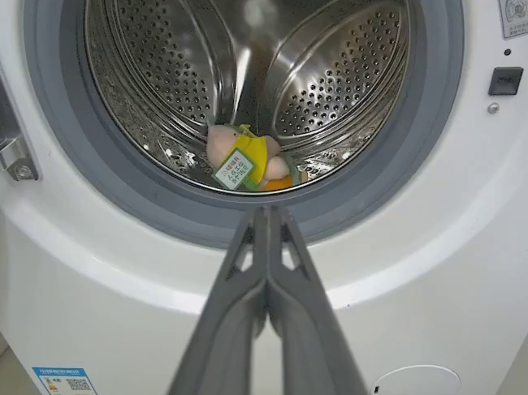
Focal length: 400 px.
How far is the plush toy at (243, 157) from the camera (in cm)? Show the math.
Physical size ≈ 10.4 cm
Opposite edges: (208, 157), (286, 157)
Size in the image = 286 − 208 = 78 px
Depth = focal length × physical size ÷ size in the image = 400 × 10.4 ÷ 78 = 53.3 cm
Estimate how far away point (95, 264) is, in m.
0.410
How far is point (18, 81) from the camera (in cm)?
31.7
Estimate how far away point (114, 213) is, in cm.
38.7
